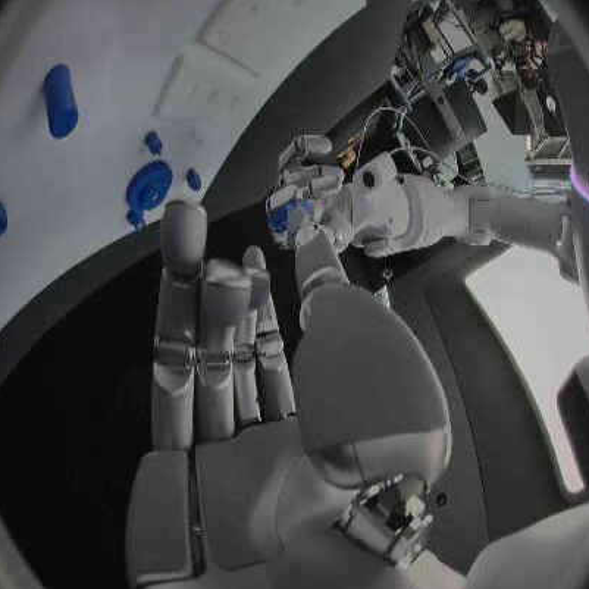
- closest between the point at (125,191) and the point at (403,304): point at (125,191)
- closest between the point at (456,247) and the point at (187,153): point at (187,153)
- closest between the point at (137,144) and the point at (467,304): point at (137,144)
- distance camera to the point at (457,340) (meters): 1.47
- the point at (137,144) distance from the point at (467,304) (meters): 2.42
